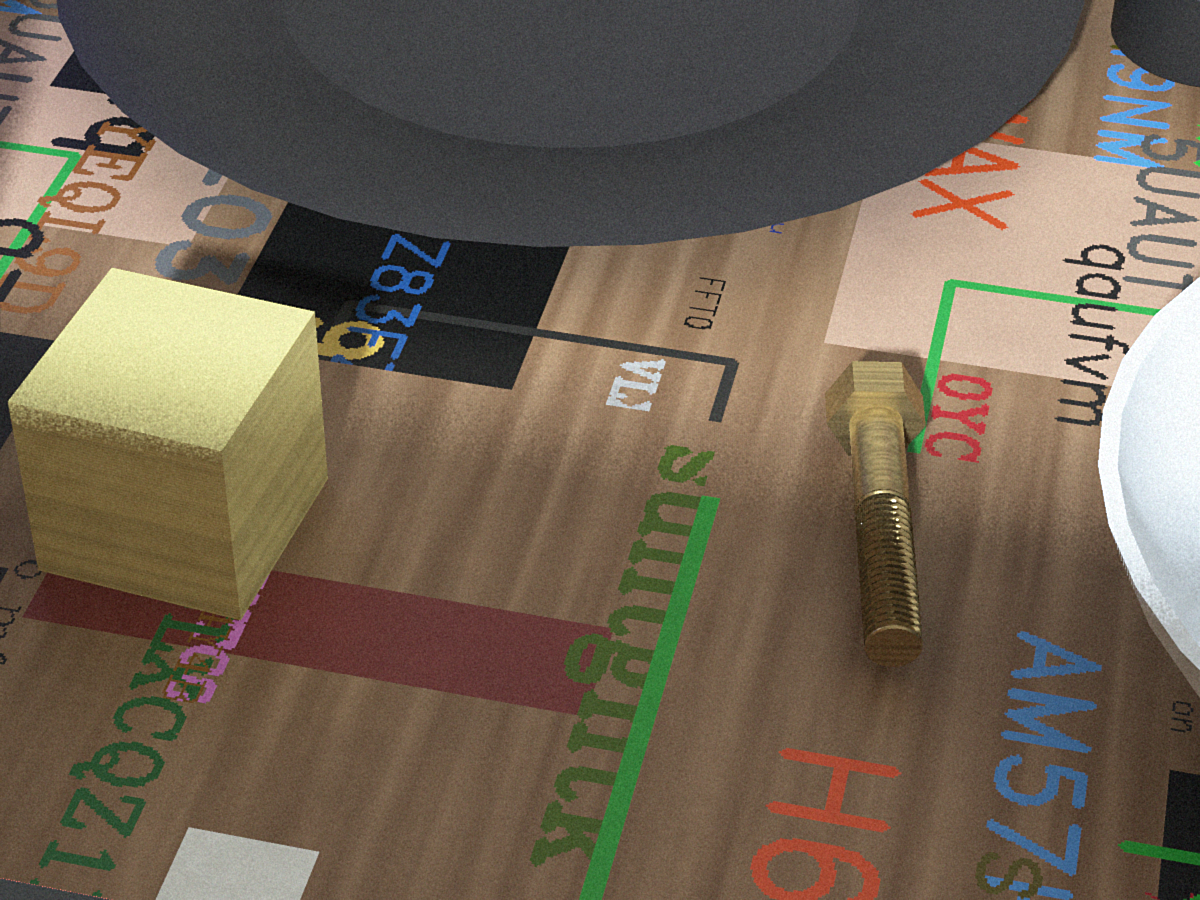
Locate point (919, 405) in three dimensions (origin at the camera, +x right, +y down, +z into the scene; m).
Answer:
(0.058, -0.008, 0.483)

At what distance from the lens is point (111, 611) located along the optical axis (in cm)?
45.5

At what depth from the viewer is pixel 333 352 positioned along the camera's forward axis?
0.51 m

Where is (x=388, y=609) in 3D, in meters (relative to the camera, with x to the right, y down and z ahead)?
(-0.036, 0.027, 0.456)

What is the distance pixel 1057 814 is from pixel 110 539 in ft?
0.54

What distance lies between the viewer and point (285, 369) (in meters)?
0.45

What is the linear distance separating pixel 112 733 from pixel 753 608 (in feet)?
0.36

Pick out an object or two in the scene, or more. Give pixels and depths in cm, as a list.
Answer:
- bolt (883,515): 45.7 cm

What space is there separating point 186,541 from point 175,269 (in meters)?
0.10

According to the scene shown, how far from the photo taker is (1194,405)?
455 mm

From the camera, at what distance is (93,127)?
56.5 centimetres

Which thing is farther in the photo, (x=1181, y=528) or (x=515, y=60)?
(x=515, y=60)

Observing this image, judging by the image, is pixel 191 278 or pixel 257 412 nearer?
pixel 257 412

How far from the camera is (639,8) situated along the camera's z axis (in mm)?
595

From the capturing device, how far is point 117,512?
1.464ft

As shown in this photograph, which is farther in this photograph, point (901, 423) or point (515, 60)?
point (515, 60)

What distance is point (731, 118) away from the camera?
0.56m

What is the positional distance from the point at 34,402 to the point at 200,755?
0.211 feet
